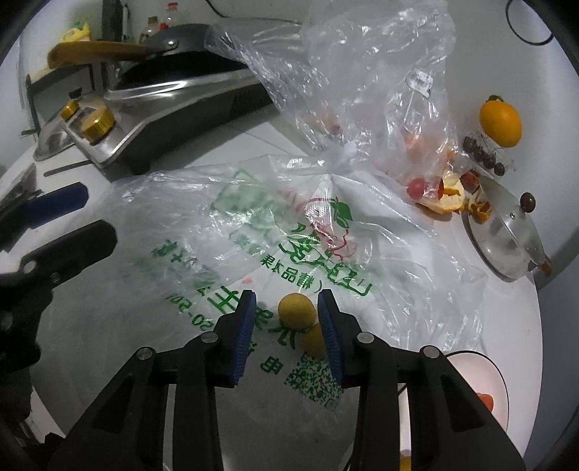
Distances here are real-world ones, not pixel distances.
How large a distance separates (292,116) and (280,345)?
26.5cm

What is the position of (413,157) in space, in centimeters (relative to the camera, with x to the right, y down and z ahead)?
(14.2, -8.8, 20.7)

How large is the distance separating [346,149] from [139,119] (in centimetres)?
19.4

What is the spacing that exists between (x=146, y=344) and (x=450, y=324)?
9.21 inches

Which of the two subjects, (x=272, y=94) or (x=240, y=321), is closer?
(x=240, y=321)

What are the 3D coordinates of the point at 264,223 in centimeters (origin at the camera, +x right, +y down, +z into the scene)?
(-1.8, -1.2, 19.1)

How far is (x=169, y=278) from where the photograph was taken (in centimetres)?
15.1

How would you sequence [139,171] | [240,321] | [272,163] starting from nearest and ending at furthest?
[240,321] → [272,163] → [139,171]

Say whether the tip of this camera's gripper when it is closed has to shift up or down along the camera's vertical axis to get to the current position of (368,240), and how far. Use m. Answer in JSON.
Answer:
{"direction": "up", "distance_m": 0.034}

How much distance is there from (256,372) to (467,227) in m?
0.33

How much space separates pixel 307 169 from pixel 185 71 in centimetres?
24.3

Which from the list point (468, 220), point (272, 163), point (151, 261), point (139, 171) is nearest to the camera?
point (151, 261)

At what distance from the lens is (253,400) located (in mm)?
112

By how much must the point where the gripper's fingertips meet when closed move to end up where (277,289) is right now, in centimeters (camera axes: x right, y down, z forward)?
(-0.8, 0.2, 3.4)

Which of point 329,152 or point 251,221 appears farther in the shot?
point 251,221

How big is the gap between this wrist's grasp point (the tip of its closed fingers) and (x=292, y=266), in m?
0.05

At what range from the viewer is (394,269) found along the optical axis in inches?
6.43

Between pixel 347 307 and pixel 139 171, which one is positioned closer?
pixel 347 307

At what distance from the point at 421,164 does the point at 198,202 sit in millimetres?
238

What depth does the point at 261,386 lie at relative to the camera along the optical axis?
119 millimetres

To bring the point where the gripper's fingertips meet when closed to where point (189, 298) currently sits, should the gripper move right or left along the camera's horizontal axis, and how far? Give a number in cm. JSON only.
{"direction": "left", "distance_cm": 7.1}

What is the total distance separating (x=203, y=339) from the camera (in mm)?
72

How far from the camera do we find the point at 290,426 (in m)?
0.10

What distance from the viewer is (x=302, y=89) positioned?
0.817ft

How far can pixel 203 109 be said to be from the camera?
22.6 centimetres

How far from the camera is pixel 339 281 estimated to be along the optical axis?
0.17 meters

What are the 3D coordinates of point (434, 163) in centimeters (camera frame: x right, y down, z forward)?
(17.7, -8.7, 21.3)
